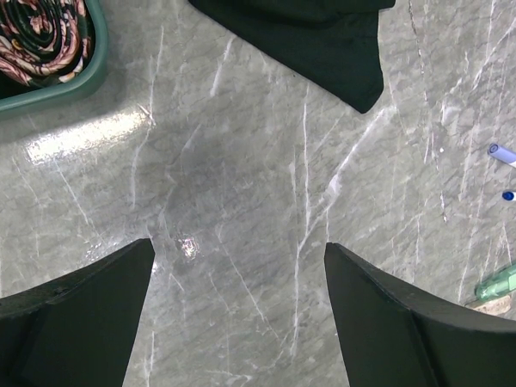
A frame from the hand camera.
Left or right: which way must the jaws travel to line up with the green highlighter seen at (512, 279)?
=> right
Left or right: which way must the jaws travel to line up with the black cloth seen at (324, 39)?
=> right
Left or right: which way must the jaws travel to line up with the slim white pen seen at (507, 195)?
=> right
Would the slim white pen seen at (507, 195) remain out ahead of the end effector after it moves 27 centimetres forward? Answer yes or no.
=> no
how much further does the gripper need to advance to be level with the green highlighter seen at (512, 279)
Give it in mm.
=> 99 millimetres
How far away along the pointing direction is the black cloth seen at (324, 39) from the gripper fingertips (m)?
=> 0.189 metres
